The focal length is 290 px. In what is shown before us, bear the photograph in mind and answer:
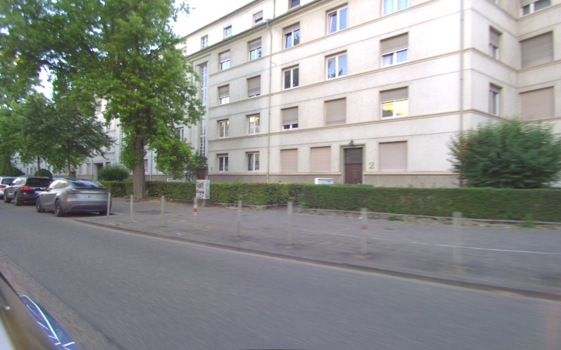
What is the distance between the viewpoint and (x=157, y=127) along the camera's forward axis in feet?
56.0

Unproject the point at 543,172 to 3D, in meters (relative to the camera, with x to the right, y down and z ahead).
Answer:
(8.85, -0.06, 9.63)

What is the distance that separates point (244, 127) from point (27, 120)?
18.4 meters

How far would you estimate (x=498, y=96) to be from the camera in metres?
16.4

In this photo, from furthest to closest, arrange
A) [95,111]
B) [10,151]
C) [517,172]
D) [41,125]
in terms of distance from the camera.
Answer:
1. [10,151]
2. [41,125]
3. [95,111]
4. [517,172]

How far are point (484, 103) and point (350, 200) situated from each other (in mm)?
9993

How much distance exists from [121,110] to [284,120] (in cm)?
1098

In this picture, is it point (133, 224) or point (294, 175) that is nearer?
point (133, 224)

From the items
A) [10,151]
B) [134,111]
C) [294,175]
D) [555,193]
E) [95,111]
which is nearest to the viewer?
[555,193]

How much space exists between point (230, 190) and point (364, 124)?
910 cm

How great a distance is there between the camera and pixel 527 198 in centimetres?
870

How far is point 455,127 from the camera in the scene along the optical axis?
14.7 m

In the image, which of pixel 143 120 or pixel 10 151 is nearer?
pixel 143 120

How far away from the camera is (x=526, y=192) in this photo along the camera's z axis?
870 cm

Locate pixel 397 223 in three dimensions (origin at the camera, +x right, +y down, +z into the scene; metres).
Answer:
(3.92, 1.55, 9.40)

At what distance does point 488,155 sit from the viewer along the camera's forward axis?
1063cm

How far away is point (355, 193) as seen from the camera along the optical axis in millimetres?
10837

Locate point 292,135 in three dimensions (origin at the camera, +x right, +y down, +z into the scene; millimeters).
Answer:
(1191, -2706, 21067)

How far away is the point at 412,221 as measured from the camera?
960 cm

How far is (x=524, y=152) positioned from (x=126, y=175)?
33.0 m

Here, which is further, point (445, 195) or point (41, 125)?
point (41, 125)

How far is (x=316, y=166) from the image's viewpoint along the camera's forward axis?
20.0 m

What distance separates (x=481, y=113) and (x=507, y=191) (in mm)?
7629
